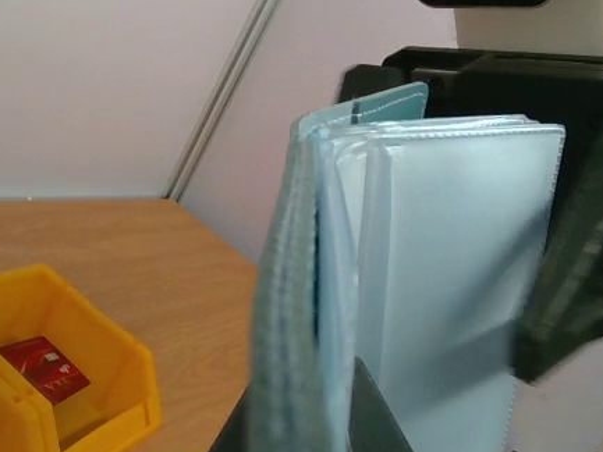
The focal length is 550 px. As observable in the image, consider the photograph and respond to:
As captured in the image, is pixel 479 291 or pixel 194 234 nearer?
pixel 479 291

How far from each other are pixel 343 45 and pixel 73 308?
61.7 centimetres

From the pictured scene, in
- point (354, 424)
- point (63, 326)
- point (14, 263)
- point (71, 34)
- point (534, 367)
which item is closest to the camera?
point (354, 424)

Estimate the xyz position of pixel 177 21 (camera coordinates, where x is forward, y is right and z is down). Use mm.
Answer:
(833, -193, -319)

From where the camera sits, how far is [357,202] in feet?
0.333

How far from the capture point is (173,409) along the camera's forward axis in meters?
0.547

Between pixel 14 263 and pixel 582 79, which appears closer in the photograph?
pixel 582 79

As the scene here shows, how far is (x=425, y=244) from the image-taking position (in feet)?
0.360

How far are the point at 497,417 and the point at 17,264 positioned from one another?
0.613 meters

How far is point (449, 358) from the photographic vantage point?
12.1 centimetres

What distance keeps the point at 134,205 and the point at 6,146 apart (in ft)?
0.776

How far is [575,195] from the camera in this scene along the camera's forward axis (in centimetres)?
12.0

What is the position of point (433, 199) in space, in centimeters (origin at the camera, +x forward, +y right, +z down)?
(10.8, 2.6, -0.5)

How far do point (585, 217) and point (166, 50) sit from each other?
0.830m

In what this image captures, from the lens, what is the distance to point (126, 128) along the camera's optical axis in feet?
2.873

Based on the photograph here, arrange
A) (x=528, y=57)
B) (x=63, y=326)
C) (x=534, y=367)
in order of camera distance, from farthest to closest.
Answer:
(x=63, y=326)
(x=528, y=57)
(x=534, y=367)

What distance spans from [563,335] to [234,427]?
3.05 inches

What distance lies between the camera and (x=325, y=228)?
0.298 ft

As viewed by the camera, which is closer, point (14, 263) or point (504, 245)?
point (504, 245)

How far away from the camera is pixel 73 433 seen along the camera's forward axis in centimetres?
46.1

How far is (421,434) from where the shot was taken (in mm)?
125

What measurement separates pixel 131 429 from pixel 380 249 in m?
0.414

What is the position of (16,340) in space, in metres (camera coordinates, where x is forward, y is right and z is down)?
(0.485, -0.251, 0.100)
